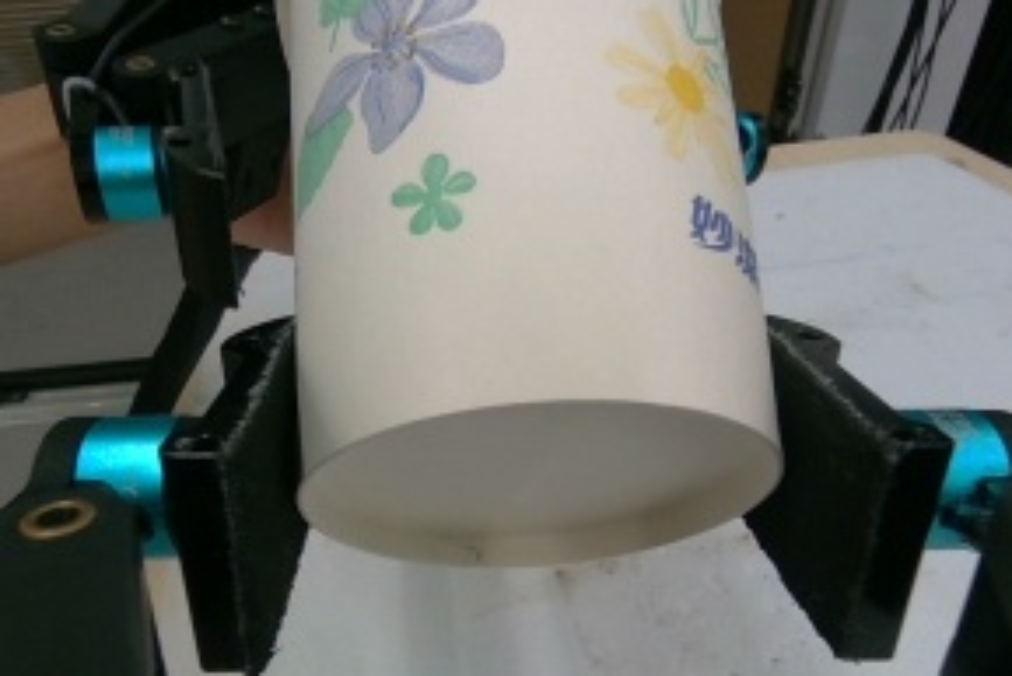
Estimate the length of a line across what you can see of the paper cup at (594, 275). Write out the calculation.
Physical span ≈ 4.8 cm
Edges: (299, 284), (754, 271)
Apparent span = √((754 − 299)² + (284 − 271)²) = 455 px
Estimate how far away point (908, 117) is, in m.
1.112
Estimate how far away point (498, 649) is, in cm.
24.7
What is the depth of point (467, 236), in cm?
7.0
